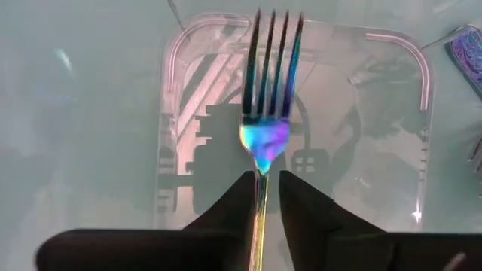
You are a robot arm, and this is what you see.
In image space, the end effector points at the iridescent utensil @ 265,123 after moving up.
